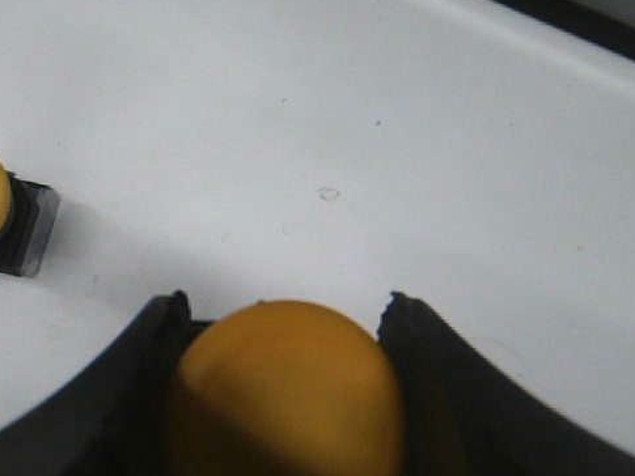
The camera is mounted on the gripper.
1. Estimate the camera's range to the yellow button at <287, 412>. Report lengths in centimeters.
The depth is 10.3 centimeters.
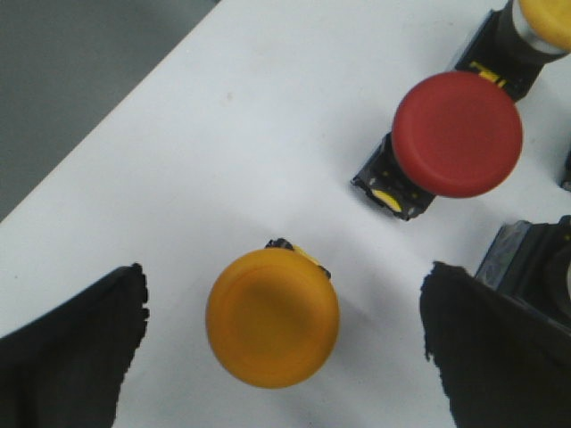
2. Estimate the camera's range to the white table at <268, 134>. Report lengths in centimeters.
The depth is 20.7 centimeters.
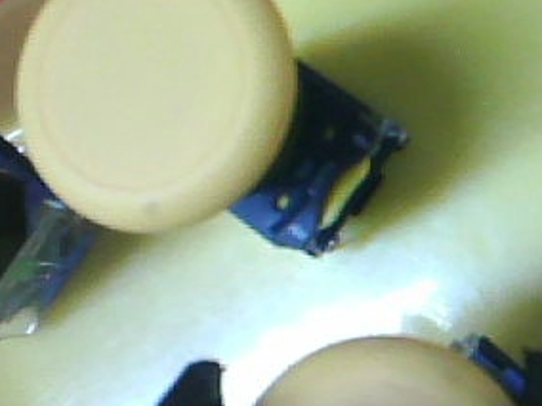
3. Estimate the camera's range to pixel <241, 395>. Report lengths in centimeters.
The depth is 19.8 centimeters.
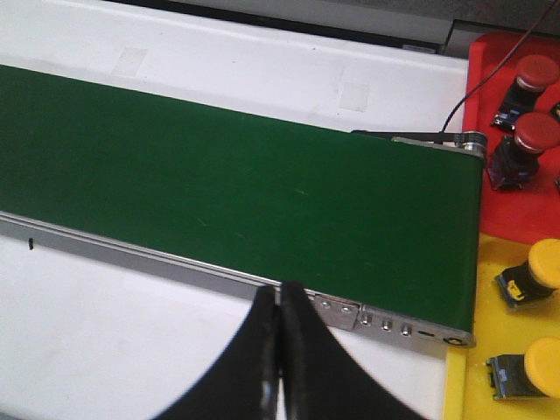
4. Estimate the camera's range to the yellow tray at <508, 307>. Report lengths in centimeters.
The depth is 36.9 centimeters.
